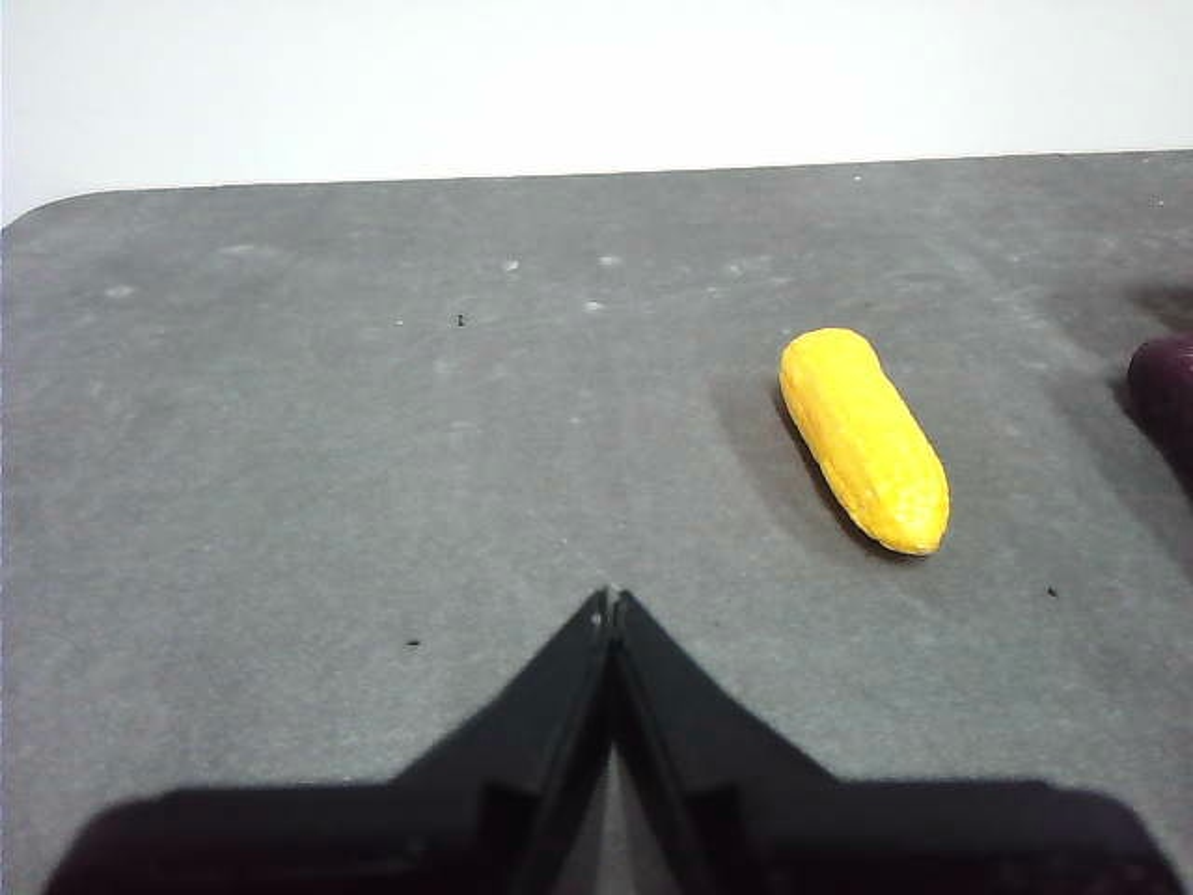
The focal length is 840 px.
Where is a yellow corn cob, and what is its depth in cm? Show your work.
Location: (867, 442)
Edge pixels: (822, 470), (912, 416)
Span in pixels = √((912 − 822)² + (470 − 416)²) = 105 px
Physical span ≈ 3.9 cm
Distance = focal length × physical span / span in pixels = 840 × 3.9 / 105 = 31.2 cm
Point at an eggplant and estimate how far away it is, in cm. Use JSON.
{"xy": [1162, 364], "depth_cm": 36.7}
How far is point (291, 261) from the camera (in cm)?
54.1
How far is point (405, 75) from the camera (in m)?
0.647
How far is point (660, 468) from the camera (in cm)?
35.3
